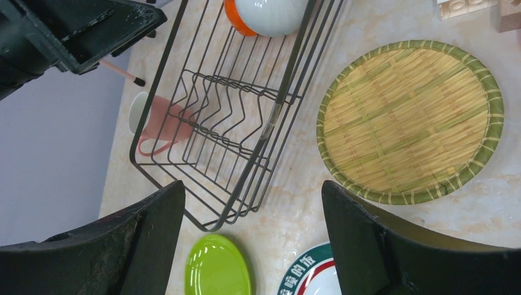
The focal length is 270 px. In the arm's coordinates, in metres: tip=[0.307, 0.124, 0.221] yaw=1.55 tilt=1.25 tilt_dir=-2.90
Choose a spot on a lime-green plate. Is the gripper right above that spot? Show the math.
Lime-green plate: at (215, 270)
Where the gripper would land: (367, 208)
Gap right in the picture ≈ -0.249 m
Gap up in the picture ≈ -0.089 m
Picture right, in the arm's axes = (cos(yaw), sin(yaw)) = (cos(1.55), sin(1.55)) = (0.021, 1.000)
Picture up, in the arm's axes = (-sin(yaw), cos(yaw)) = (-1.000, 0.021)
Move = gap right × picture right + gap up × picture up = -0.249 × (0.021, 1.000) + (-0.089) × (-1.000, 0.021) = (0.084, -0.251) m
Target = tip + move = (0.307, 0.124) + (0.084, -0.251) = (0.391, -0.127) m
Distance to move = √(0.084² + (-0.251)²) = 0.265 m
Lined up (within 0.02 m)? 0.265 ≥ 0.02, so no
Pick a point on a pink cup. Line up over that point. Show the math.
Pink cup: at (160, 107)
Where the gripper would land: (367, 208)
Gap right in the picture ≈ -0.303 m
Gap up in the picture ≈ 0.178 m
Picture right, in the arm's axes = (cos(yaw), sin(yaw)) = (cos(1.55), sin(1.55)) = (0.021, 1.000)
Picture up, in the arm's axes = (-sin(yaw), cos(yaw)) = (-1.000, 0.021)
Move = gap right × picture right + gap up × picture up = -0.303 × (0.021, 1.000) + 0.178 × (-1.000, 0.021) = (-0.184, -0.299) m
Target = tip + move = (0.307, 0.124) + (-0.184, -0.299) = (0.123, -0.175) m
Distance to move = √((-0.184)² + (-0.299)²) = 0.351 m
Lined up already (within 0.02 m)? 0.351 ≥ 0.02, so no
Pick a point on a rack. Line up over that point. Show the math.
Rack: at (243, 76)
Where the gripper would land: (367, 208)
Gap right in the picture ≈ -0.188 m
Gap up in the picture ≈ 0.238 m
Picture right, in the arm's axes = (cos(yaw), sin(yaw)) = (cos(1.55), sin(1.55)) = (0.021, 1.000)
Picture up, in the arm's axes = (-sin(yaw), cos(yaw)) = (-1.000, 0.021)
Move = gap right × picture right + gap up × picture up = -0.188 × (0.021, 1.000) + 0.238 × (-1.000, 0.021) = (-0.242, -0.183) m
Target = tip + move = (0.307, 0.124) + (-0.242, -0.183) = (0.065, -0.059) m
Distance to move = √((-0.242)² + (-0.183)²) = 0.303 m
Lined up already (within 0.02 m)? 0.303 ≥ 0.02, so no
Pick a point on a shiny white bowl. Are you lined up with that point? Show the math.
Shiny white bowl: at (272, 16)
Where the gripper would land: (367, 208)
Gap right in the picture ≈ -0.068 m
Gap up in the picture ≈ 0.243 m
Picture right, in the arm's axes = (cos(yaw), sin(yaw)) = (cos(1.55), sin(1.55)) = (0.021, 1.000)
Picture up, in the arm's axes = (-sin(yaw), cos(yaw)) = (-1.000, 0.021)
Move = gap right × picture right + gap up × picture up = -0.068 × (0.021, 1.000) + 0.243 × (-1.000, 0.021) = (-0.244, -0.063) m
Target = tip + move = (0.307, 0.124) + (-0.244, -0.063) = (0.063, 0.061) m
Distance to move = √((-0.244)² + (-0.063)²) = 0.252 m
Lined up (within 0.02 m)? 0.252 ≥ 0.02, so no
